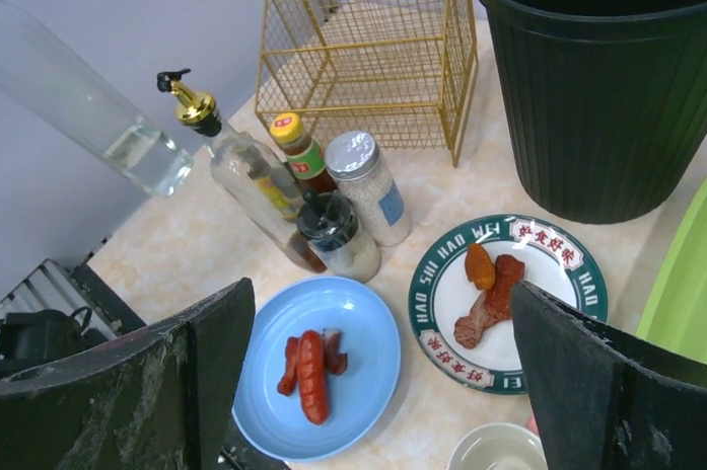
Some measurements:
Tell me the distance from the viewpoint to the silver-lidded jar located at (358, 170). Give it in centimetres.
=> around 43.8 cm
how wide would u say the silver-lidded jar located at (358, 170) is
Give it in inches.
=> around 2.1 in
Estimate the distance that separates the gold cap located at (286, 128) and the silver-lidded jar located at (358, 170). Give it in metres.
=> around 0.082 m
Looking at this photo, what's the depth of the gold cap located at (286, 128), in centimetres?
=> around 43.3 cm
